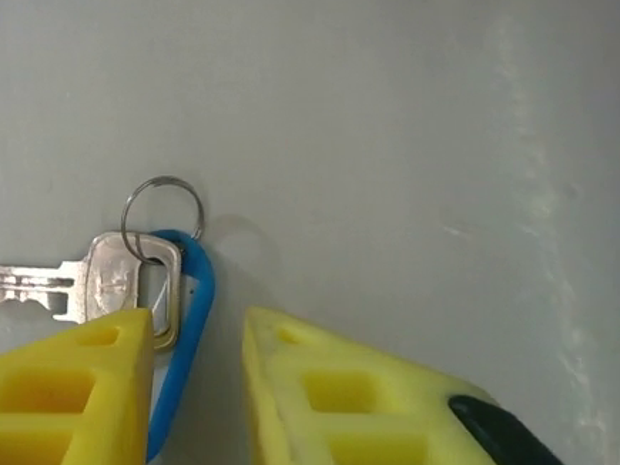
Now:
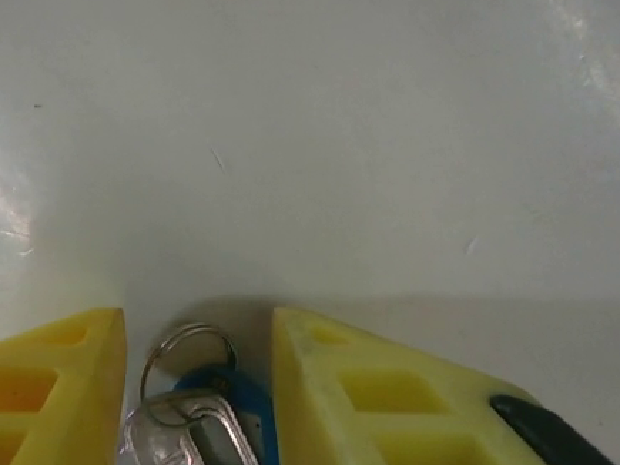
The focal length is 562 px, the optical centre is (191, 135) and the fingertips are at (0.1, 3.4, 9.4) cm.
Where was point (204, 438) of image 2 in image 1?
[146, 281]
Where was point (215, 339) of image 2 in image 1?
[187, 199]
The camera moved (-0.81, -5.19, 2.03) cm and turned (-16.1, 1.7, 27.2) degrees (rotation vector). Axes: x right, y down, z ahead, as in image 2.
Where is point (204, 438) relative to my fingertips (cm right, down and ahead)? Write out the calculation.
In image 1: (146, 281)
Lens distortion: small
Corrected for the turn = (146, 281) rotated by (16.1, -1.7, -27.2) degrees = (165, 134)
Shift in y = 134 − 438 = -304 px
Pixels from centre = 134 − 135 = -1 px
Depth = (focal length × move down − pixels from centre × move ahead) / shift = (562 × (-5.19) − (-1) × 2.03) / (-304) = (-2916.78 − (-2.03)) / (-304) = -2914.75 / (-304) = 9.6 cm
Right of the camera = (x − centre x) × depth / focal length = (204 − 191) × 9.6 / 562 = 0.2 cm
Down from the camera = (y − centre y) × depth / focal length = (438 − 135) × 9.6 / 562 = 5.2 cm
From the fingertips = (right, down, depth) − fingertips = (0.2, 5.2, 9.6) − (0.1, 3.4, 9.4) = (0.1, 1.8, 0.2) cm
Between the fingers? maybe
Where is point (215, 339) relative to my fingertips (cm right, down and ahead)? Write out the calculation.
In image 1: (187, 199)
Lens distortion: small
Corrected for the turn = (187, 199) rotated by (16.1, -1.7, -27.2) degrees = (163, 44)
Shift in y = 44 − 339 = -295 px
Pixels from centre = 44 − 135 = -91 px
Depth = (focal length × move down − pixels from centre × move ahead) / shift = (562 × (-5.19) − (-91) × 2.03) / (-295) = (-2916.78 − (-184.73)) / (-295) = -2732.05 / (-295) = 9.3 cm
Right of the camera = (x − centre x) × depth / focal length = (215 − 191) × 9.3 / 562 = 0.4 cm
Down from the camera = (y − centre y) × depth / focal length = (339 − 135) × 9.3 / 562 = 3.4 cm
From the fingertips = (right, down, depth) − fingertips = (0.4, 3.4, 9.3) − (0.1, 3.4, 9.4) = (0.3, 0.0, -0.1) cm
Between the fingers? yes
